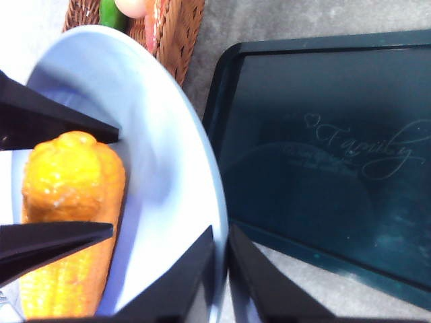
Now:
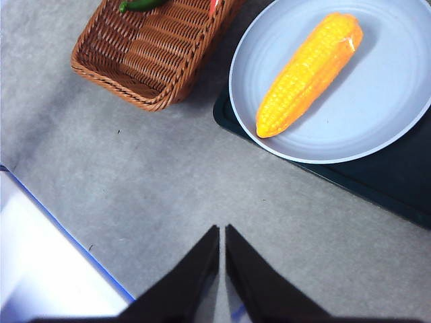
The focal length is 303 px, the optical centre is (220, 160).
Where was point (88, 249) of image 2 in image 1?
out of view
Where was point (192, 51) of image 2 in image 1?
hidden
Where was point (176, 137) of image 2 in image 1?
hidden
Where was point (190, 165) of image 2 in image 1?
hidden
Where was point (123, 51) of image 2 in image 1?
hidden
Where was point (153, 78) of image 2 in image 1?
hidden
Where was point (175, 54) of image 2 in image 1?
hidden
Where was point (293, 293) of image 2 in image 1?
on the gripper
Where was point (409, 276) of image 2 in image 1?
out of view
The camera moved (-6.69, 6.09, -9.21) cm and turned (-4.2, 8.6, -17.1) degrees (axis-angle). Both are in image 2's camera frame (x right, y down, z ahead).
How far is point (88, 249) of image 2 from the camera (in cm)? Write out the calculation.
Same point in image 1: out of view, so can't triangulate
Depth: about 38.6 cm
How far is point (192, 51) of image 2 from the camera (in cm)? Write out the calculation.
Same point in image 1: hidden, so can't triangulate
Depth: about 32.4 cm
